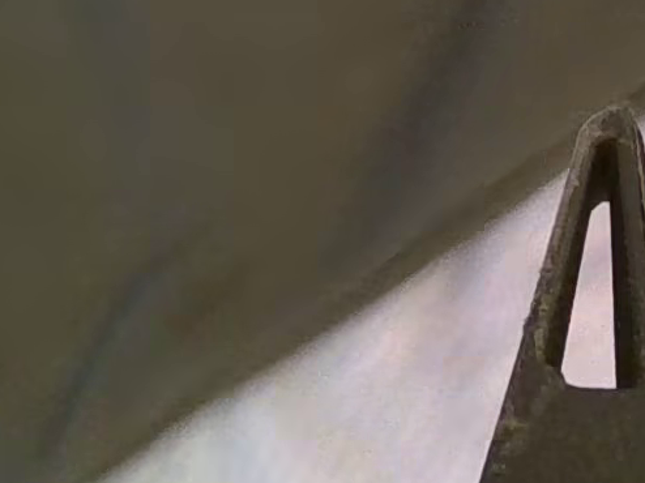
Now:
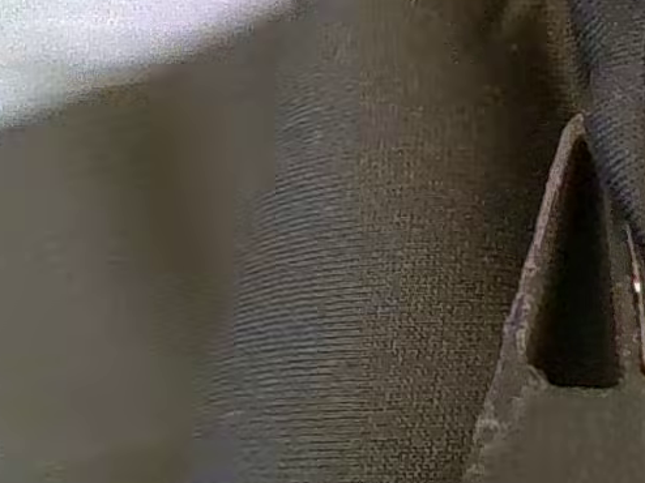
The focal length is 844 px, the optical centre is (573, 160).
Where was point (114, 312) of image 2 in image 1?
out of view
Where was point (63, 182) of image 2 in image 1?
out of view
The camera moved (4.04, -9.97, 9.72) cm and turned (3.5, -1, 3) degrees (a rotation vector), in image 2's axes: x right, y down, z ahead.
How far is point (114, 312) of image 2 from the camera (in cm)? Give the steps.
Match in image 1: out of view, so can't triangulate
Depth by eye ≈ 19.8 cm
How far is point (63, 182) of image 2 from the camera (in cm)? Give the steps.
Match in image 1: out of view, so can't triangulate
Depth by eye ≈ 19.7 cm
